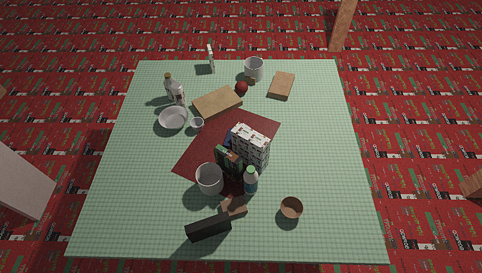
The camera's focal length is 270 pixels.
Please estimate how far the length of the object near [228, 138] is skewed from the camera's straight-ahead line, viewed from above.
18°
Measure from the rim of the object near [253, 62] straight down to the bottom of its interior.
89 mm
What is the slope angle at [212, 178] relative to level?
0°
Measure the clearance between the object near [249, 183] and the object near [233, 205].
22 mm
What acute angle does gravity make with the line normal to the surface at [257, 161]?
90°
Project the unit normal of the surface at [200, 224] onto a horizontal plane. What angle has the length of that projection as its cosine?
90°
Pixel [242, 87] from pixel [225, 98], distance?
99 mm
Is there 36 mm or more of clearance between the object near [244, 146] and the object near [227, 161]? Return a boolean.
true
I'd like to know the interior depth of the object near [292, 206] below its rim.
40 mm
